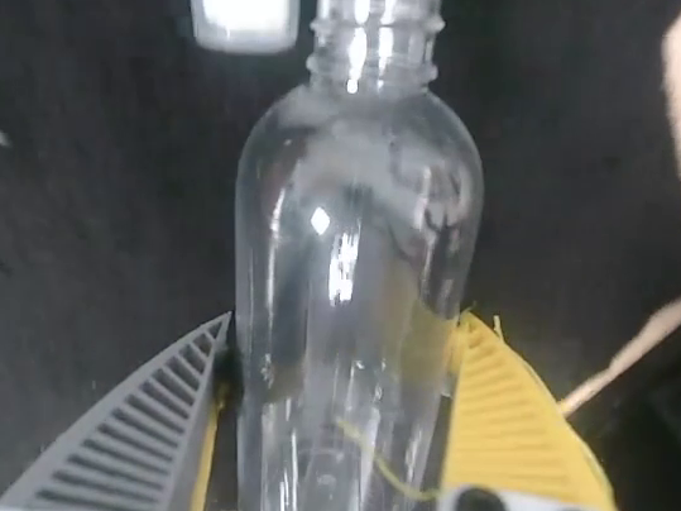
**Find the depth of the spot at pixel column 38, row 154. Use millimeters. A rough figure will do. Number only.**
122

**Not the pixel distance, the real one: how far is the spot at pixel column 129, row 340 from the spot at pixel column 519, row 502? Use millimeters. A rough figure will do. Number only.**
101

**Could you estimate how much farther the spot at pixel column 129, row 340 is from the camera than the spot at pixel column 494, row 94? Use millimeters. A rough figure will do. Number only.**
20

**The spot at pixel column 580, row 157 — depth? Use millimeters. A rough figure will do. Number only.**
131

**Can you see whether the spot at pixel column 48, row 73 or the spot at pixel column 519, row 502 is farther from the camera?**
spot at pixel column 48, row 73

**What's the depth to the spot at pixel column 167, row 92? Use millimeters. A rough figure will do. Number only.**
118

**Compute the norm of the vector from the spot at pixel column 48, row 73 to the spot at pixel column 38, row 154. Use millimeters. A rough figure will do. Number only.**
18

